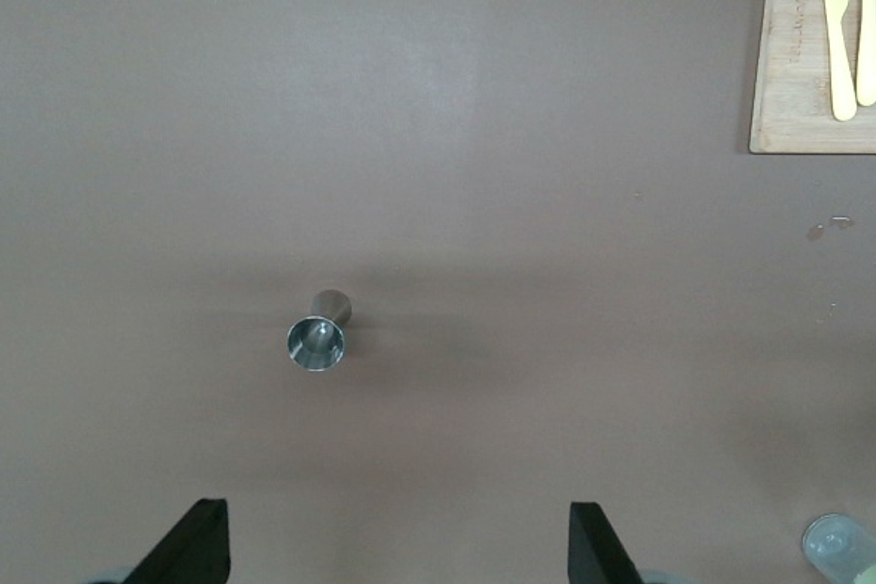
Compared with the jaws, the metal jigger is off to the left.
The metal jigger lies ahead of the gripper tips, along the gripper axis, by 34 centimetres.
